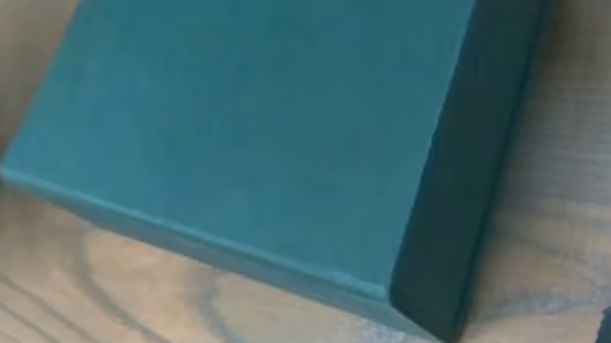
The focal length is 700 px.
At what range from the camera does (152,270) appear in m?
0.364

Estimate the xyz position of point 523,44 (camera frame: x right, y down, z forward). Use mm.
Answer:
(91, -54, 298)

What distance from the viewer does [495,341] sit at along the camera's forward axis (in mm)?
281

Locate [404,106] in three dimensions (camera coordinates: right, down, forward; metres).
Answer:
(0.033, -0.022, 0.236)

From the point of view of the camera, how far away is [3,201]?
0.436 meters

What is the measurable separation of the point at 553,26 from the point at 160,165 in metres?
0.183

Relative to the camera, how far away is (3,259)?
0.417 m

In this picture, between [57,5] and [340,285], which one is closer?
[340,285]

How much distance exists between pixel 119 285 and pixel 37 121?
0.101m

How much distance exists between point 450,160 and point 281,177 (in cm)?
5.8

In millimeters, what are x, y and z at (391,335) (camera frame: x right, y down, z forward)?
(34, 66, 298)

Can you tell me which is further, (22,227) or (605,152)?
(22,227)

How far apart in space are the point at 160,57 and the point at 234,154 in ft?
0.223

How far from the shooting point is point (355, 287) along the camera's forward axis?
0.729 ft

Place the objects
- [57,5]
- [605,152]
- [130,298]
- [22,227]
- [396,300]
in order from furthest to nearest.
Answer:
[57,5] > [22,227] > [130,298] > [605,152] > [396,300]

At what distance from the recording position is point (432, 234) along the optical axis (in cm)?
24.3

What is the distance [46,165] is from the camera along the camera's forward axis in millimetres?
306

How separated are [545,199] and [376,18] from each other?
4.05 inches

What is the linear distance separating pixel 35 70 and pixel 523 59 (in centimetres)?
32.9

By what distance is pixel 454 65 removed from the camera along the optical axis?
234 millimetres

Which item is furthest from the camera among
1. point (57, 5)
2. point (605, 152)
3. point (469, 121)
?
point (57, 5)

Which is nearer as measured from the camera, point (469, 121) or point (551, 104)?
point (469, 121)

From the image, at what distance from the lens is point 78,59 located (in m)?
0.323
